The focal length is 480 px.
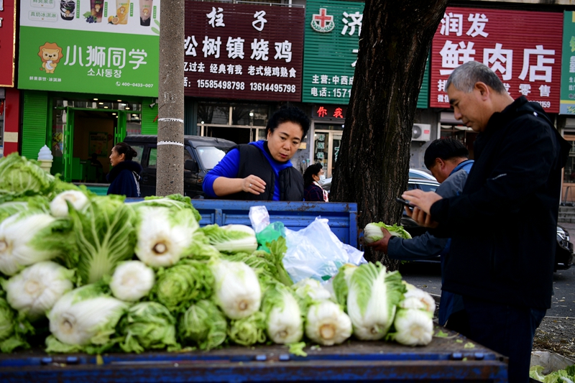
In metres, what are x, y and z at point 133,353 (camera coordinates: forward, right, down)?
(1.89, -0.61, 0.64)

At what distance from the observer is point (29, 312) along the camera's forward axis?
199cm

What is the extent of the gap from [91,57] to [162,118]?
1237 centimetres

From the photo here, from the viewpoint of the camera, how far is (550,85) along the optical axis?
1759 cm

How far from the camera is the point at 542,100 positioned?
689 inches

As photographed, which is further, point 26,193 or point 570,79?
point 570,79

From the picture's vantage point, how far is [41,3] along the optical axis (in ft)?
50.8

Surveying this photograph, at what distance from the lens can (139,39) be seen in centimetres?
1578

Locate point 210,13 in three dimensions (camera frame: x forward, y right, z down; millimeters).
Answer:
(16594, -2674, -6168)

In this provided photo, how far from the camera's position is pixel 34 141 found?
15.8 meters

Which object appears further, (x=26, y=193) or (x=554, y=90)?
(x=554, y=90)

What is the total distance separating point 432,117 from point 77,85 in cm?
1250

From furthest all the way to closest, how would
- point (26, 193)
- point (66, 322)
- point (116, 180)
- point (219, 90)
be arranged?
point (219, 90)
point (116, 180)
point (26, 193)
point (66, 322)

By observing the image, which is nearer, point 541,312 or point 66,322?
point 66,322

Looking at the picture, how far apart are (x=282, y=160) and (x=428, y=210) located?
146 centimetres

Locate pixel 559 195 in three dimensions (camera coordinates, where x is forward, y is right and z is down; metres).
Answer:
(2.63, 1.49, 0.02)

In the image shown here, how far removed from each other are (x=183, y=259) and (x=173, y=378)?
54 cm

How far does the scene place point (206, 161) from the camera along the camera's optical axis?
10.3 metres

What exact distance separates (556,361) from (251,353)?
3.37m

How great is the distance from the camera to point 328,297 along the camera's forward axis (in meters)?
2.36

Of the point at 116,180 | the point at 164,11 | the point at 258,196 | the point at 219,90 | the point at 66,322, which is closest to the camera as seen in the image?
the point at 66,322

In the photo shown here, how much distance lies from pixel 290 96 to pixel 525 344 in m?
14.9

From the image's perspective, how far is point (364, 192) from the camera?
4.70 metres
